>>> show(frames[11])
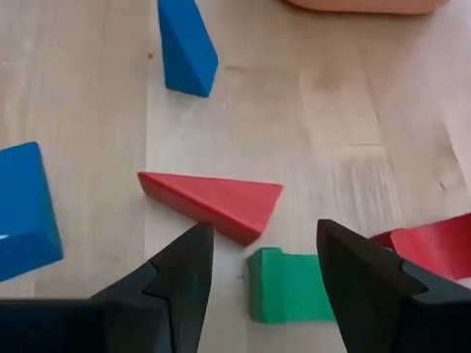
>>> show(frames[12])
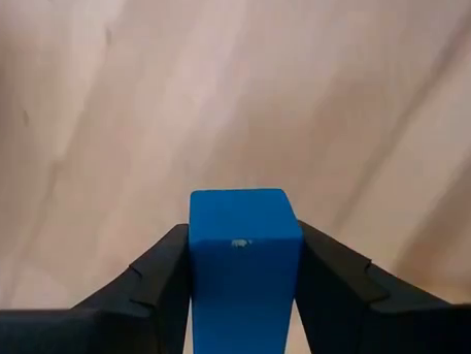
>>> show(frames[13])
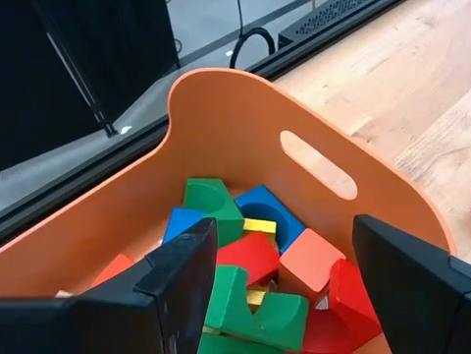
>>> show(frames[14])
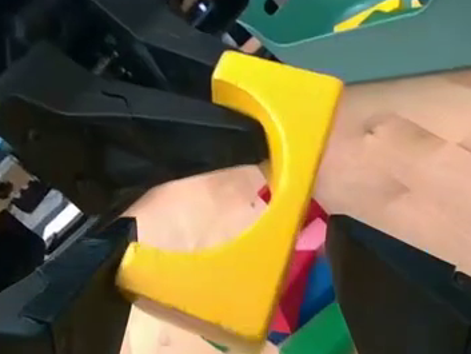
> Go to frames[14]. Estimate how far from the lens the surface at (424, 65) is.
about 395mm
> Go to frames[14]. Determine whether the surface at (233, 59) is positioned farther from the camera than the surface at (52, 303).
yes
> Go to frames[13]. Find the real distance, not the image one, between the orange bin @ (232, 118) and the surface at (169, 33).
about 1525mm
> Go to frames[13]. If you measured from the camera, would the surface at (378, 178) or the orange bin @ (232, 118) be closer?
the surface at (378, 178)
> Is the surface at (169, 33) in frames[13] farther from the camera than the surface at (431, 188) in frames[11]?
yes
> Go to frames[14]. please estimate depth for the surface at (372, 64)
about 421mm
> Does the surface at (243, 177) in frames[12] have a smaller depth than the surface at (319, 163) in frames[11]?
no
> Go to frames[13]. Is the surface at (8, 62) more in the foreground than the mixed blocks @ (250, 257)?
no
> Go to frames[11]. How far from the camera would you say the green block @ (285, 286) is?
about 138mm
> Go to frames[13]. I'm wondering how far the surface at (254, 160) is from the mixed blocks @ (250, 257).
about 72mm
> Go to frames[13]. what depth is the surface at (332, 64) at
about 380mm
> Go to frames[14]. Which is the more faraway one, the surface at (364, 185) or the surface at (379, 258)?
the surface at (364, 185)
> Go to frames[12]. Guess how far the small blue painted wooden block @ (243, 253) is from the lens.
about 83mm
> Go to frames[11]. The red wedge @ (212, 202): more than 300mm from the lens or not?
no
